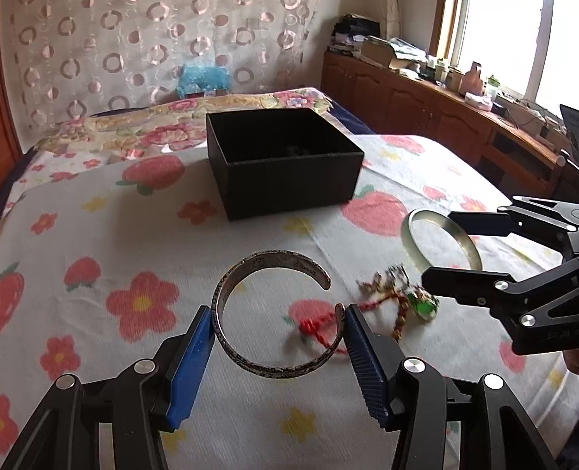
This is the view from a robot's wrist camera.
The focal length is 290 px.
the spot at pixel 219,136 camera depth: 11.9 in
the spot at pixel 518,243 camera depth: 10.8 in
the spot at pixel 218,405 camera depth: 5.2 in
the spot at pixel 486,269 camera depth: 9.2 in
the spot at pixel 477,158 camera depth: 45.2 in
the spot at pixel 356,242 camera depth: 9.6 in
